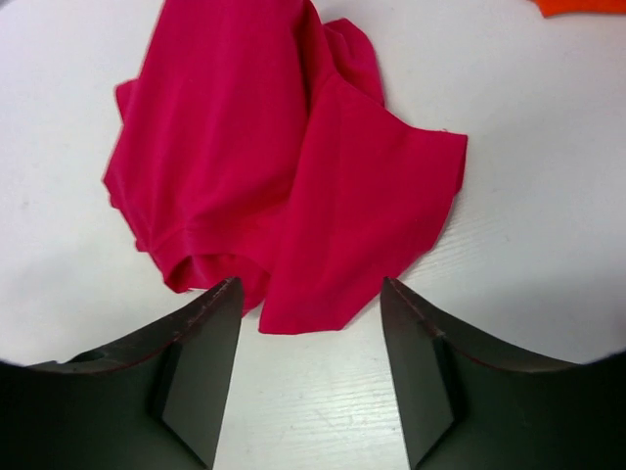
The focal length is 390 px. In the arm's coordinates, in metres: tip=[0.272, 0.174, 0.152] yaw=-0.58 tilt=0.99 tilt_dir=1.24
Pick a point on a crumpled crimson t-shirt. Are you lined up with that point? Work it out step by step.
Crumpled crimson t-shirt: pixel (284, 166)
Spot straight below the gripper: (388, 278)
Gap right in the picture: about -0.062 m
Gap up in the picture: about 0.080 m
Picture right, in the arm's axes = (cos(yaw), sin(yaw)) = (cos(-0.58), sin(-0.58)) = (0.836, -0.548)
Picture up, in the arm's axes = (-sin(yaw), cos(yaw)) = (0.548, 0.836)
Move = gap right * picture right + gap up * picture up = -0.062 * (0.836, -0.548) + 0.080 * (0.548, 0.836) = (-0.008, 0.101) m
Goal = tip + move = (0.272, 0.174) + (-0.008, 0.101) = (0.264, 0.275) m
Length of the move = sqrt((-0.008)^2 + 0.101^2) = 0.101 m
Lined up (within 0.02 m)? 0.101 >= 0.02, so no
